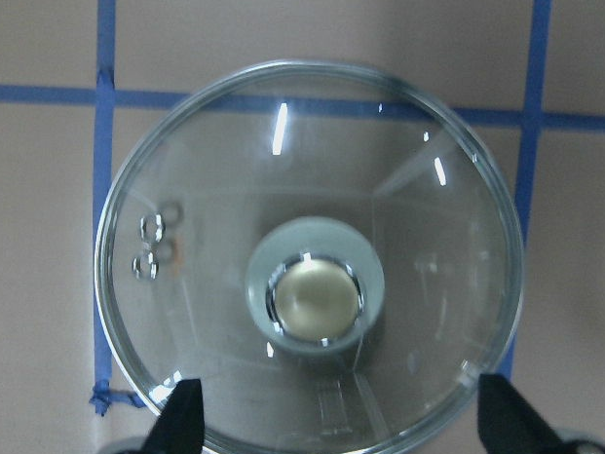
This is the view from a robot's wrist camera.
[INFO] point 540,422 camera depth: 11.6 cm
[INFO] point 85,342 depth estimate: 26.3 cm
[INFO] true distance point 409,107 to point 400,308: 11.5 cm
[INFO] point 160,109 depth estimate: 25.0 cm
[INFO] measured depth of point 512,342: 26.6 cm
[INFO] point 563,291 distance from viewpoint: 26.3 cm
